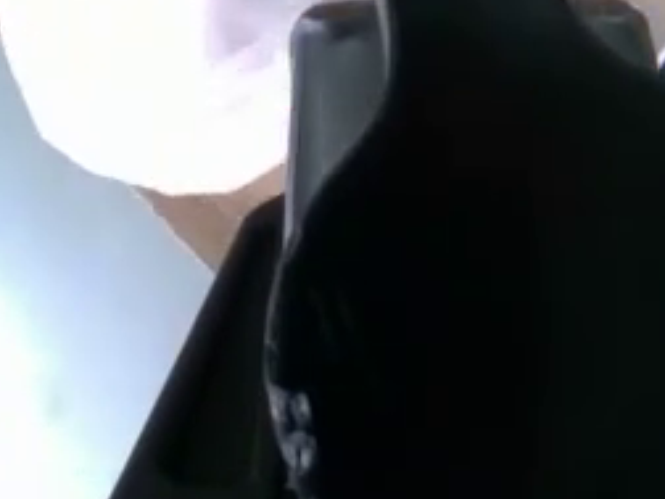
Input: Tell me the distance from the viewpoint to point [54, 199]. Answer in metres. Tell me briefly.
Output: The camera sees point [54, 199] at a depth of 1.513 metres.
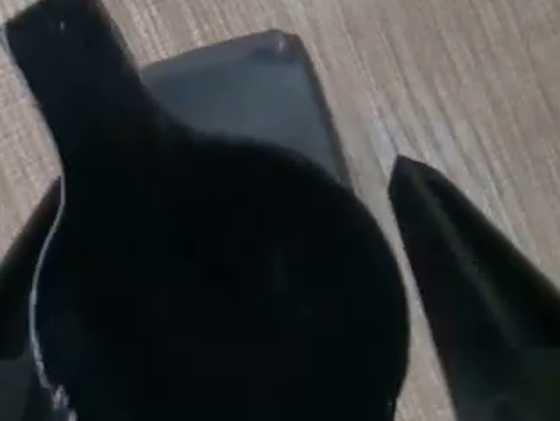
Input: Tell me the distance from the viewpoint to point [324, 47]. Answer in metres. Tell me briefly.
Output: The camera sees point [324, 47] at a depth of 0.170 metres.
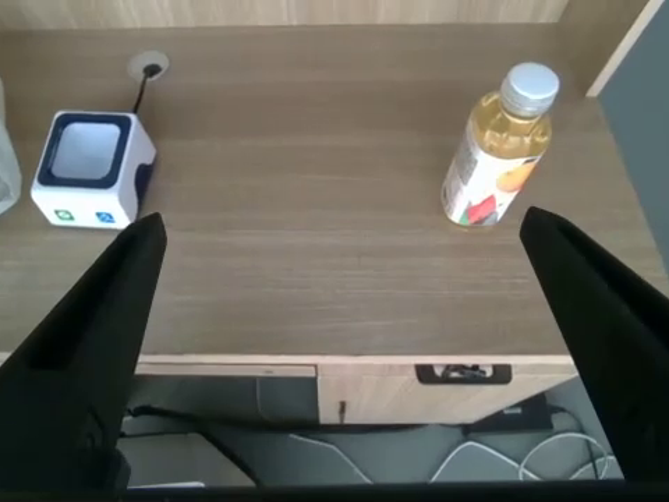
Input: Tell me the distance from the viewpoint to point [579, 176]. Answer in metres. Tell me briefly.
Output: The camera sees point [579, 176] at a depth of 0.548 metres.
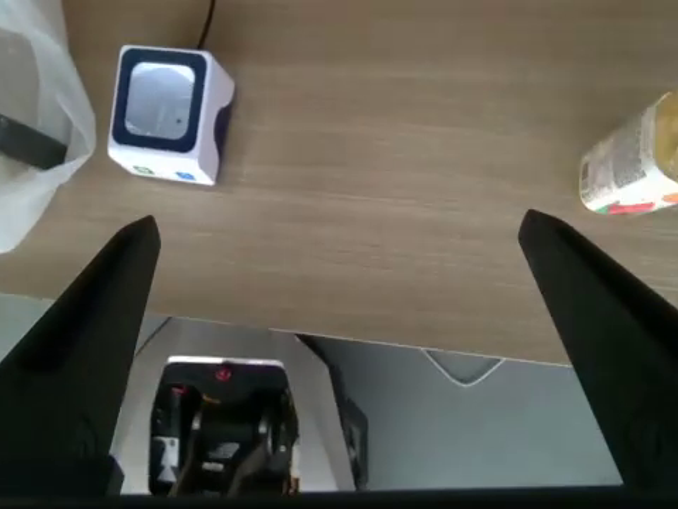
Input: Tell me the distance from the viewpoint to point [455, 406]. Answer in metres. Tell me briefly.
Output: The camera sees point [455, 406] at a depth of 1.138 metres.
